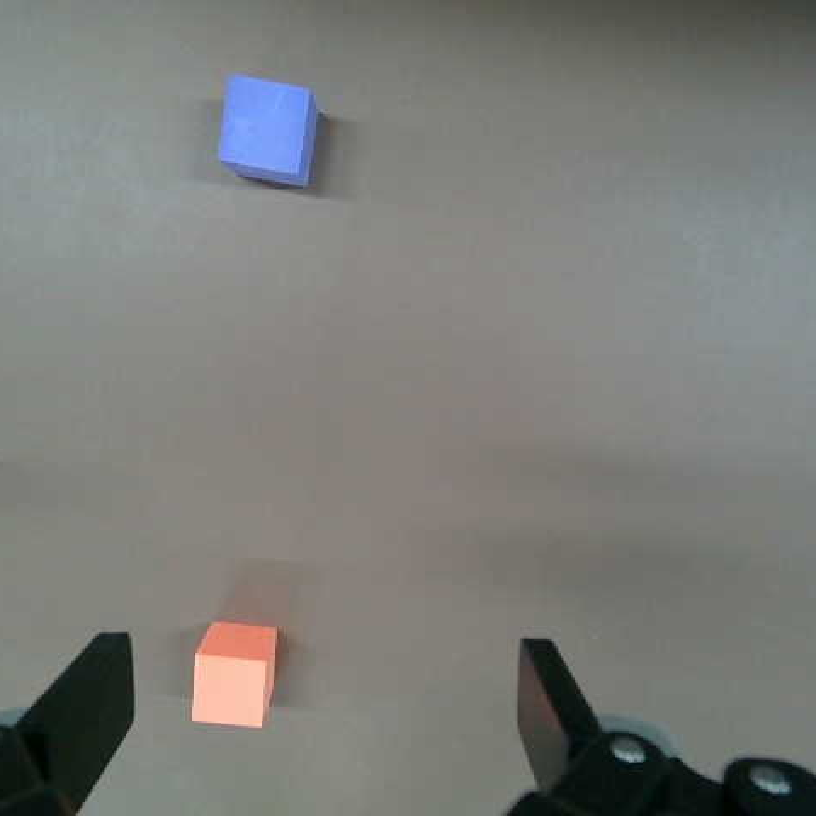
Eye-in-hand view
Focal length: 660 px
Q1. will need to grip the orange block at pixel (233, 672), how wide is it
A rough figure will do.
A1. 69 mm.

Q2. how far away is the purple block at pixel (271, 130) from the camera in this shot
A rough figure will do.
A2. 471 mm.

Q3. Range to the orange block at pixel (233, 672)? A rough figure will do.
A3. 551 mm.

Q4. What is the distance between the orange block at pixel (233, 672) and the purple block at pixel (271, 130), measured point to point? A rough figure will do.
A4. 432 mm.

